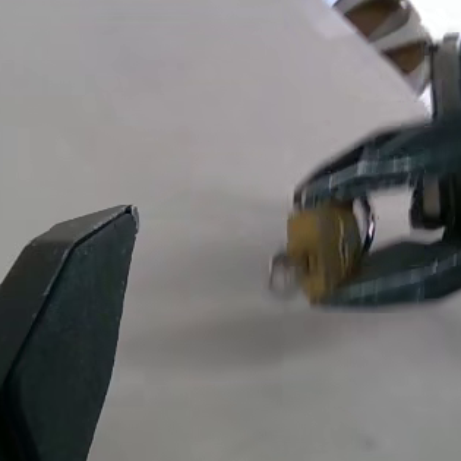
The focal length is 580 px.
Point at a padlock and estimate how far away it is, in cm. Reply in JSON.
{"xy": [324, 253], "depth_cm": 14.8}
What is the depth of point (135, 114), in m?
0.292
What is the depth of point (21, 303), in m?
0.067
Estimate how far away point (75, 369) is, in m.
0.074
